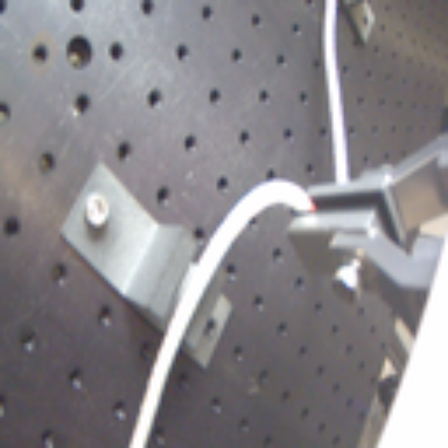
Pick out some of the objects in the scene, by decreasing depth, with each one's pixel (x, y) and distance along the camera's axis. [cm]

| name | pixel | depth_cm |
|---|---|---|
| metal bracket | [145, 260] | 15.6 |
| silver screw | [96, 204] | 14.4 |

